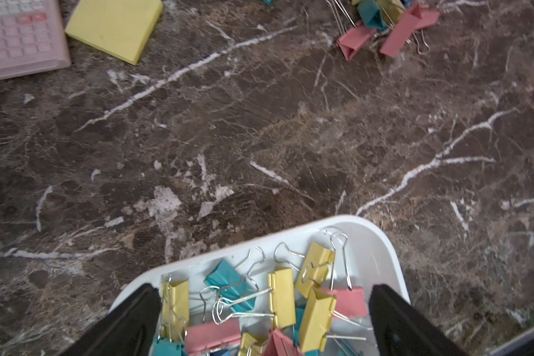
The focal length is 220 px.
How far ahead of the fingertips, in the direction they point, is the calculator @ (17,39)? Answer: 19.0 cm
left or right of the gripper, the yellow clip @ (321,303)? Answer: right
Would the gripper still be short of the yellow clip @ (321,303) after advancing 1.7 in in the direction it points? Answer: yes
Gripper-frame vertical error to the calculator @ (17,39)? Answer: 9.5 cm up
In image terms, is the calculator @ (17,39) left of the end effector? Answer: yes
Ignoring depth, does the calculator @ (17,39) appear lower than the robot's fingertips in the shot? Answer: no
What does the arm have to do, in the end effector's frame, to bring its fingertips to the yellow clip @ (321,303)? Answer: 5.4 cm right; 11.3 cm down; 7.2 cm forward
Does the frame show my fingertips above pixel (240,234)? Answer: no
